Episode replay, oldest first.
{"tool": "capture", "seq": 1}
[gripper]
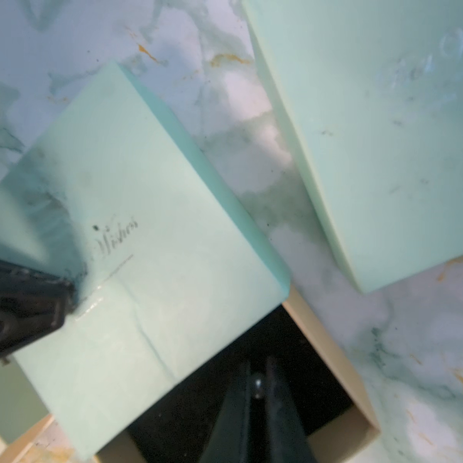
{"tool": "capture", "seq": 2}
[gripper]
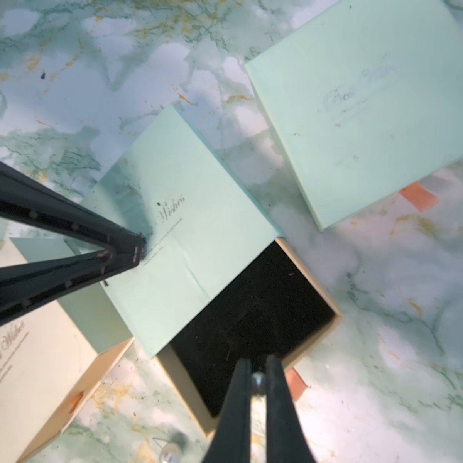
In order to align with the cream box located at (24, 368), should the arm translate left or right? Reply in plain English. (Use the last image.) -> The cream box located at (24, 368) is positioned to the gripper's left.
